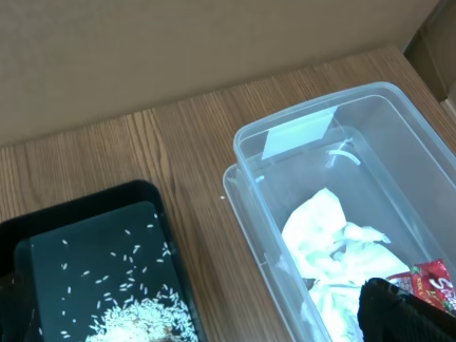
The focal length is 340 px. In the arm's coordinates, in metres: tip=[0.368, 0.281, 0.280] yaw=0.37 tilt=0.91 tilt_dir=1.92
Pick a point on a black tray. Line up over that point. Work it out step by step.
Black tray: pixel (89, 222)
Spot straight below the gripper: (189, 324)
Error right in the image: about -0.120 m
Error up in the image: about 0.110 m
Image right, in the arm's axes = (cos(yaw), sin(yaw)) = (cos(0.37), sin(0.37)) = (0.932, 0.362)
Image up, in the arm's axes = (-sin(yaw), cos(yaw)) = (-0.362, 0.932)
Move = error right * image right + error up * image up = -0.120 * (0.932, 0.362) + 0.110 * (-0.362, 0.932) = (-0.152, 0.059) m
Target = tip + move = (0.368, 0.281) + (-0.152, 0.059) = (0.216, 0.340) m
Distance to move = sqrt((-0.152)^2 + 0.059^2) = 0.163 m
Lined up before moving (within 0.02 m)? 0.163 >= 0.02, so no
